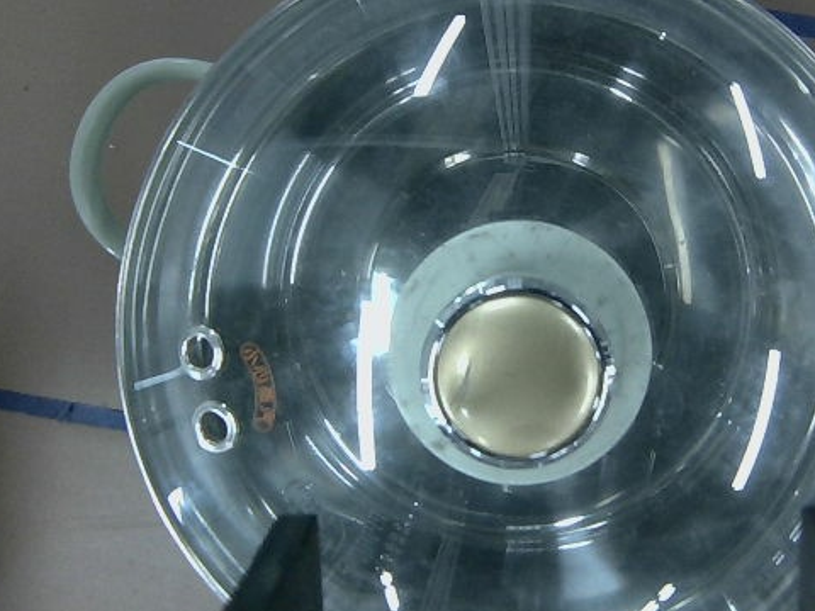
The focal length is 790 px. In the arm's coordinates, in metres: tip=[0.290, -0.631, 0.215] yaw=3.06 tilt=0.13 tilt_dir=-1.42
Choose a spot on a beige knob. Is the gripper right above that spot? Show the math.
Beige knob: at (518, 375)
Going straight down, the gripper lands at: (550, 490)
Error right in the image ≈ -0.007 m
Error up in the image ≈ 0.027 m
Image right, in the arm's axes = (cos(yaw), sin(yaw)) = (cos(3.06), sin(3.06)) = (-0.997, 0.082)
Image up, in the arm's axes = (-sin(yaw), cos(yaw)) = (-0.082, -0.997)
Move = error right × image right + error up × image up = -0.007 × (-0.997, 0.082) + 0.027 × (-0.082, -0.997) = (0.005, -0.027) m
New position = tip + move = (0.290, -0.631) + (0.005, -0.027) = (0.295, -0.658) m
Distance to move = √(0.005² + (-0.027)²) = 0.027 m
Lined up (within 0.02 m)? 0.027 ≥ 0.02, so no
